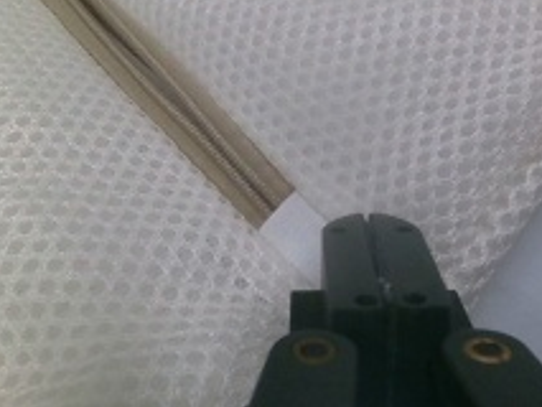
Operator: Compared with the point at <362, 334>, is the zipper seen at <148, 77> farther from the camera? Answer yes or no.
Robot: Yes
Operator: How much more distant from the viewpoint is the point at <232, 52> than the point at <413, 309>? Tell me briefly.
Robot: 56mm, approximately.
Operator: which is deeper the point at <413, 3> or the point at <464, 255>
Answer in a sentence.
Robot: That's the point at <413, 3>.
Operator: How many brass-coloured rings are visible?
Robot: There are two brass-coloured rings.
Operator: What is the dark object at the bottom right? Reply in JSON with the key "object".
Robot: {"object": "gripper"}
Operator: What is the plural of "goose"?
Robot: Geese
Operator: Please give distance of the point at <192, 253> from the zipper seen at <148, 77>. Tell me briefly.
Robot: Straight line: 55mm.
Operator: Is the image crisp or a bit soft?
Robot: A bit soft
